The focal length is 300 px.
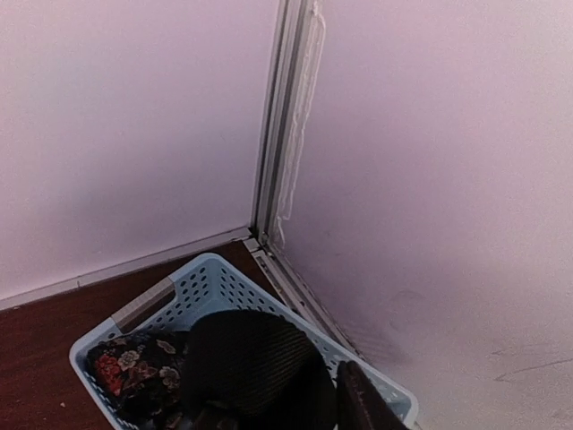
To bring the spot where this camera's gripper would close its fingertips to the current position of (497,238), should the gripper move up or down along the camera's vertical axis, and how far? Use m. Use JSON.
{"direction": "up", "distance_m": 0.033}

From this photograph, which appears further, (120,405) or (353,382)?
(120,405)

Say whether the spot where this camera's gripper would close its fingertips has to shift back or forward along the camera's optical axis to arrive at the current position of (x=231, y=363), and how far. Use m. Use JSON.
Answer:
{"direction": "back", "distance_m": 0.020}

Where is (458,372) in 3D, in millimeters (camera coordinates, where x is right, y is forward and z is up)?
(184, 266, -174)

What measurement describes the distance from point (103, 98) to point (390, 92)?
30.3 cm

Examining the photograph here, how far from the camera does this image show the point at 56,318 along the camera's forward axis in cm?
31.6

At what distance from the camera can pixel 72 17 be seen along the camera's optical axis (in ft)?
0.668

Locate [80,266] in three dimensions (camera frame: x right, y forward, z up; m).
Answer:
(-0.315, 0.376, -0.081)

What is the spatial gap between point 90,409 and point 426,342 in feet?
1.297

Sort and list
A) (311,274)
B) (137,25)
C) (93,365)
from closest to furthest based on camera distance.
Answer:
1. (93,365)
2. (137,25)
3. (311,274)

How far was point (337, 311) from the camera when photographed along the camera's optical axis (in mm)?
436

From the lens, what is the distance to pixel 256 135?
429mm

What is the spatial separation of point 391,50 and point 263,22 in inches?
6.67

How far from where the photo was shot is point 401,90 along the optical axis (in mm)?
254

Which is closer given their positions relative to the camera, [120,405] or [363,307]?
[120,405]

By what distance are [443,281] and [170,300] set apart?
0.972 feet

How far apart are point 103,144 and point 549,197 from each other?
17.25 inches

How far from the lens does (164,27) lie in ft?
0.876

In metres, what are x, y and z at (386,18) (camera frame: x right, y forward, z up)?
(0.091, 0.238, 0.184)

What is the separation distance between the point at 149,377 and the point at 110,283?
0.204 metres

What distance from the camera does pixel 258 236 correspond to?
0.534 m

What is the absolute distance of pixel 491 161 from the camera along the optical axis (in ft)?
0.662

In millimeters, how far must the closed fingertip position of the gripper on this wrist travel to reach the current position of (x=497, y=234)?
209

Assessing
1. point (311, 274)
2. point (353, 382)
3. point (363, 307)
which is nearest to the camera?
point (353, 382)

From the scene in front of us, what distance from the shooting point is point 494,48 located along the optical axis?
0.169 metres

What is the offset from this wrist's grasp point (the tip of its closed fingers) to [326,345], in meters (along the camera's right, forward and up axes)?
(0.035, 0.200, -0.082)

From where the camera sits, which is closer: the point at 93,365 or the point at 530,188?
the point at 530,188
